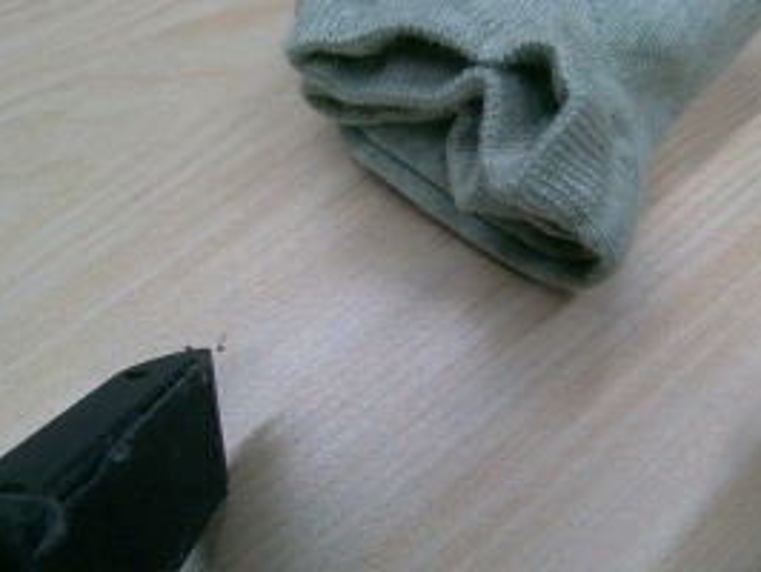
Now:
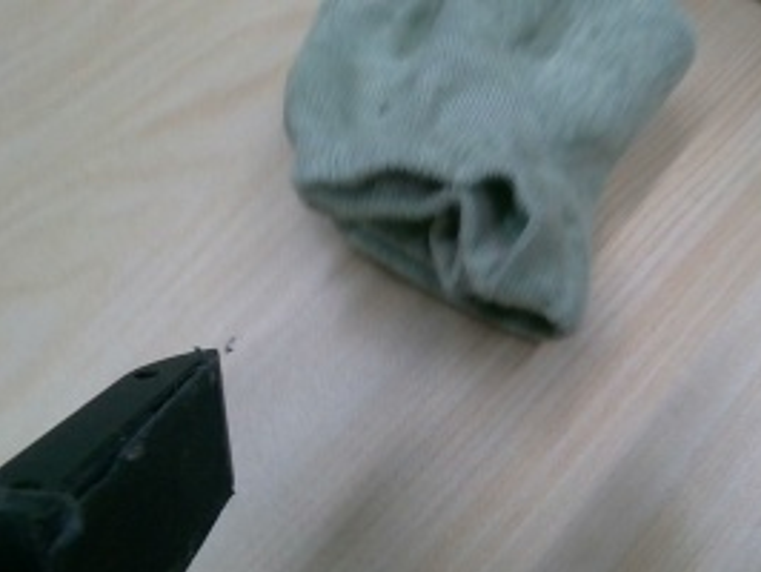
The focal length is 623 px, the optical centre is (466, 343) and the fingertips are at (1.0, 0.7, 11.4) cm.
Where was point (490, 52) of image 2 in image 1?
out of view
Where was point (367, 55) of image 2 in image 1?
out of view
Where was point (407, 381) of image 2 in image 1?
[400, 325]
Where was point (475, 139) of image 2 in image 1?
[513, 16]
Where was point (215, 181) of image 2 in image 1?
[222, 92]
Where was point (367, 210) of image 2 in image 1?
[373, 92]
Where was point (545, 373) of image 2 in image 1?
[572, 334]
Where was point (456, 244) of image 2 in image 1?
[476, 145]
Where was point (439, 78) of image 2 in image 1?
out of view
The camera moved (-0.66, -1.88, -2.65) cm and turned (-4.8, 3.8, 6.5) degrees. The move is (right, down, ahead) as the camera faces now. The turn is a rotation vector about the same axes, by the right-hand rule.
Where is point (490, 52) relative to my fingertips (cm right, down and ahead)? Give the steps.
In image 1: out of view, so can't triangulate
Depth ≈ 12.4 cm
Right of the camera = (x - centre x) · depth / focal length = (490 - 466) · 12.4 / 623 = 0.5 cm
Down from the camera = (y - centre y) · depth / focal length = (52 - 343) · 12.4 / 623 = -5.8 cm
From the fingertips = (right, down, depth) - fingertips = (0.5, -5.8, 12.4) - (1.0, 0.7, 11.4) = (-0.5, -6.5, 1.0) cm
Would closing now pinch that exact spot? no
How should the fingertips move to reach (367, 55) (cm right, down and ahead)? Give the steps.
In image 1: out of view, so can't triangulate
Depth ≈ 12.7 cm
Right of the camera = (x - centre x) · depth / focal length = (367 - 466) · 12.7 / 623 = -2.0 cm
Down from the camera = (y - centre y) · depth / focal length = (55 - 343) · 12.7 / 623 = -5.9 cm
From the fingertips = (right, down, depth) - fingertips = (-2.0, -5.9, 12.7) - (1.0, 0.7, 11.4) = (-3.0, -6.6, 1.3) cm
Would closing now pinch that exact spot? no
